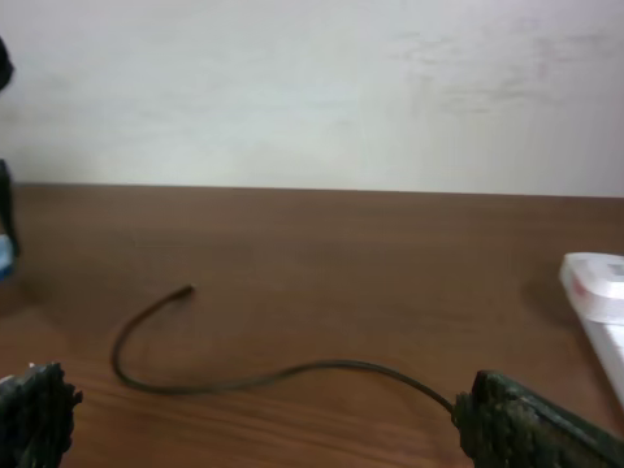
From the surface at (566,362), how far is the surface at (428,339) in cm? Format: JSON -> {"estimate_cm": 9.8}
Which is closest to the camera between the surface at (428,339) and the surface at (258,124)? Format: JSON -> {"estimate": "surface at (428,339)"}
So how far is the surface at (258,124) from the surface at (57,254) in cm? Format: JSON -> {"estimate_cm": 32.4}
What is the depth value of the surface at (57,254) in cm? Format: JSON -> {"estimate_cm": 50.3}
depth of the surface at (506,26)
Answer in cm. Format: JSON -> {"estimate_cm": 50.4}
What depth would a depth sensor at the camera report for the surface at (568,284) in cm? Format: JSON -> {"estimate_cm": 38.2}
Find the depth of the surface at (566,362). Answer in cm. Format: JSON -> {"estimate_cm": 33.4}
